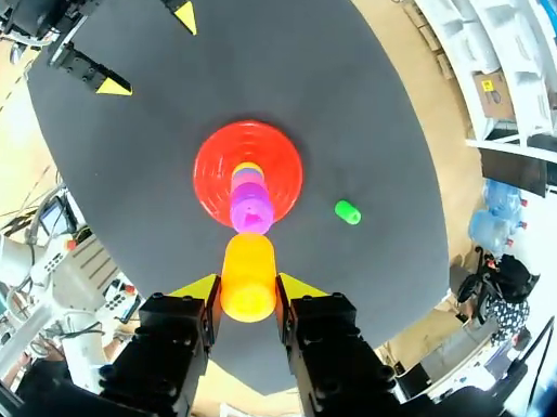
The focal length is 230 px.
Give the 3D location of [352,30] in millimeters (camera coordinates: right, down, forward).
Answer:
(143, -312, 303)

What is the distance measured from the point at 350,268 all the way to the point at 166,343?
42.8 cm

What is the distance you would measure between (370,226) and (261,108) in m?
0.291

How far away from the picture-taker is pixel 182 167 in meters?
0.342

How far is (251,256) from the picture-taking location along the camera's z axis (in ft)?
0.378

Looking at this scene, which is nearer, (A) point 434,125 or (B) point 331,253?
(B) point 331,253

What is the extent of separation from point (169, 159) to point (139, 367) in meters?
0.343

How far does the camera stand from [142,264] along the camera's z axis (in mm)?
384

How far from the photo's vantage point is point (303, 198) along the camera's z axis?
0.384 metres

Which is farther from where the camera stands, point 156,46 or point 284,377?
point 284,377

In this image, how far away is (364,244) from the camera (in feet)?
1.404

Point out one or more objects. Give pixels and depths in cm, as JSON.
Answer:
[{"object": "green cylinder", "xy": [346, 210], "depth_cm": 37.0}, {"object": "orange cylinder", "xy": [247, 274], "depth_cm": 10.3}]

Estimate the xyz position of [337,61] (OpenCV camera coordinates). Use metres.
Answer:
(0.106, -0.245, 0.320)

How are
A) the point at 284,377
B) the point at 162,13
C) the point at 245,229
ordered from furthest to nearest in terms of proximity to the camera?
the point at 284,377
the point at 162,13
the point at 245,229

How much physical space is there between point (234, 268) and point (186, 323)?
4.1 centimetres

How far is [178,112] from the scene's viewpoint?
315mm

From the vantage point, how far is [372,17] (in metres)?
0.890

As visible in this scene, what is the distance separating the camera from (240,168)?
0.312 m
